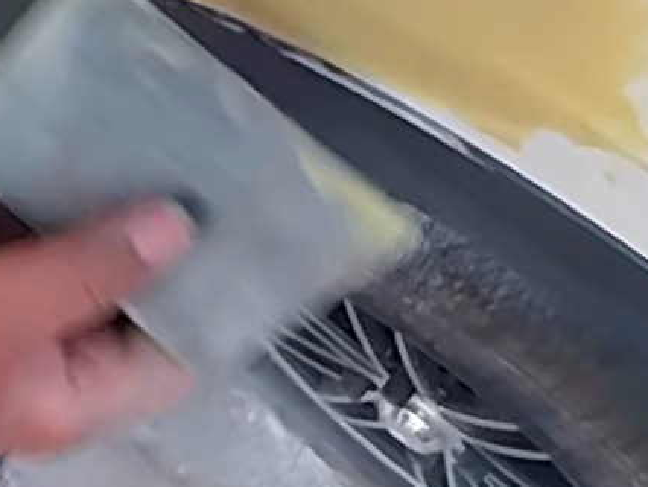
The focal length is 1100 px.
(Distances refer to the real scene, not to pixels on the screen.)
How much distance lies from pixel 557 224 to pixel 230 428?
0.724 meters

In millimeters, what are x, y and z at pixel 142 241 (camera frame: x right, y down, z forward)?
(-50, -1, 308)

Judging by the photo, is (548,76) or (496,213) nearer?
(548,76)

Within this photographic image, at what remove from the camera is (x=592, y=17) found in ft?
1.095

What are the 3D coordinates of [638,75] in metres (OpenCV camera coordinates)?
(0.097, -0.052, 0.335)

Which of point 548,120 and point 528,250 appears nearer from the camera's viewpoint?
point 548,120

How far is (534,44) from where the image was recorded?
350 millimetres

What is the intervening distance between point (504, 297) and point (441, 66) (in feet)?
0.698

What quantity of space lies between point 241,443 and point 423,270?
0.541 meters

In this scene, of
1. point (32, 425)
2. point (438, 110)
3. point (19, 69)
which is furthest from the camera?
point (438, 110)

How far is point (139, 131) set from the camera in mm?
330

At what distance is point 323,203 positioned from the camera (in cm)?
32.3

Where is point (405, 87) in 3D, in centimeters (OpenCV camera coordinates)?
(3.0, -5.7, 39.8)

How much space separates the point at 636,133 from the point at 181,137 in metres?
0.143

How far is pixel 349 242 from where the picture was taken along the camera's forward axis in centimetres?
32.3

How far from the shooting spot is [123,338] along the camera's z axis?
1.058 ft

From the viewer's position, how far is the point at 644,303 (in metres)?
0.404

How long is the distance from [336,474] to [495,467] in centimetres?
31.5

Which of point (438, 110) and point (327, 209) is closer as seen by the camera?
point (327, 209)

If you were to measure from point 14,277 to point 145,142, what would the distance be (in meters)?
0.062

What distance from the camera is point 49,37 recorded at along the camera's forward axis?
1.120 ft

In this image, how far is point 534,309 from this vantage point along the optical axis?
1.840 feet

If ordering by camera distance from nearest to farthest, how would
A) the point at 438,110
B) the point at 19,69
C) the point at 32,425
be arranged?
the point at 32,425, the point at 19,69, the point at 438,110
